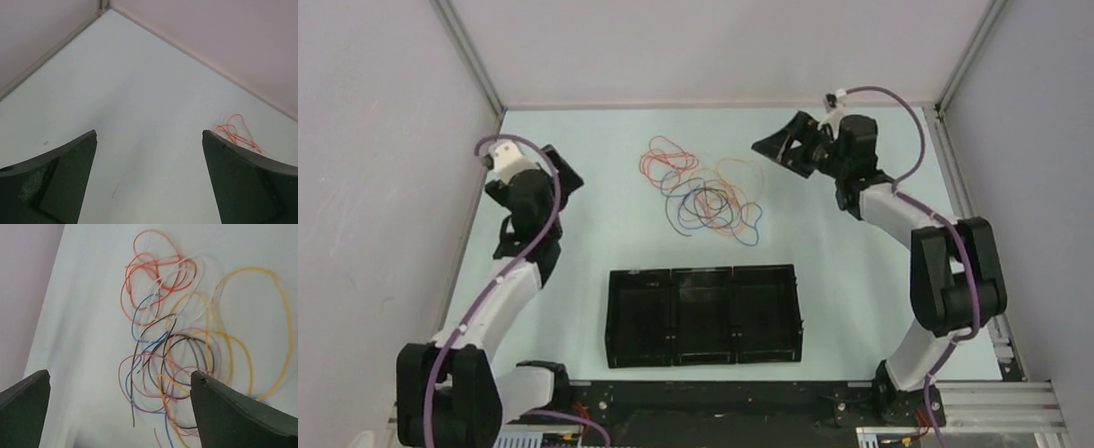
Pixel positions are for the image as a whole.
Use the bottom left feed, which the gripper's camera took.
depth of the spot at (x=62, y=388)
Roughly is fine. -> 57 centimeters
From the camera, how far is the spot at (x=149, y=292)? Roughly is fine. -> 43 centimeters
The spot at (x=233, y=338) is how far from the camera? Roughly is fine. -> 31 centimeters
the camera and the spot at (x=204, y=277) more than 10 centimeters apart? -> yes
